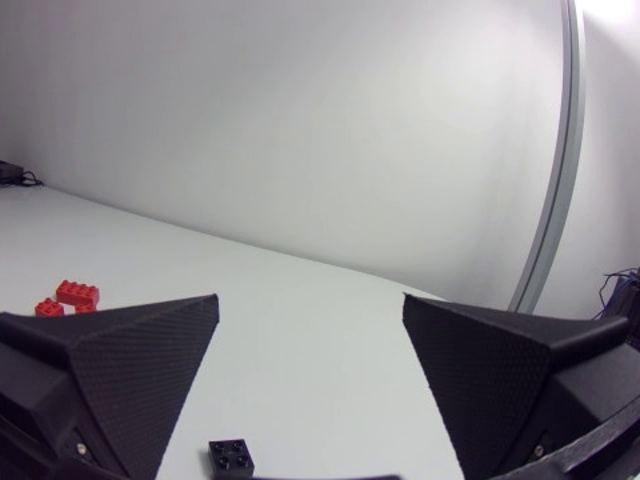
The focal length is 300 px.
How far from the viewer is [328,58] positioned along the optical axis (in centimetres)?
67.5

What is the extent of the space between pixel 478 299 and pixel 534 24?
940 millimetres

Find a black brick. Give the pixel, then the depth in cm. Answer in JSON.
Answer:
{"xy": [231, 458], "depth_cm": 18.8}

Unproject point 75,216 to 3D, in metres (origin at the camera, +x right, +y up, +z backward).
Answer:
(-0.638, 0.052, -0.602)

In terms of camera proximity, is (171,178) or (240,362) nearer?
(240,362)

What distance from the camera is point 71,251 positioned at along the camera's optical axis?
0.441 m

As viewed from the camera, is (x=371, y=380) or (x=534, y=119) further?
(x=534, y=119)

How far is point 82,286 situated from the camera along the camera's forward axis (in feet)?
1.081

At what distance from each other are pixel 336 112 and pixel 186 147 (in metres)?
0.410

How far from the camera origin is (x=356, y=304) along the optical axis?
0.592 metres

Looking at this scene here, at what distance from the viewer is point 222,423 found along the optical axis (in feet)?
0.792

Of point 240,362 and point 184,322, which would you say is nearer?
point 184,322

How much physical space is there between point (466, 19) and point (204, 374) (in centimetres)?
101.5

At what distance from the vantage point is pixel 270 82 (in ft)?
2.268

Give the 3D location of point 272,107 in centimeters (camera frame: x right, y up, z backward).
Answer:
(-11.9, 33.4, -70.9)

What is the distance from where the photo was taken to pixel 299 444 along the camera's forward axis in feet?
0.790

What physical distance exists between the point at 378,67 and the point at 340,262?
0.529 m

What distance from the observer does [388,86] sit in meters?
0.695
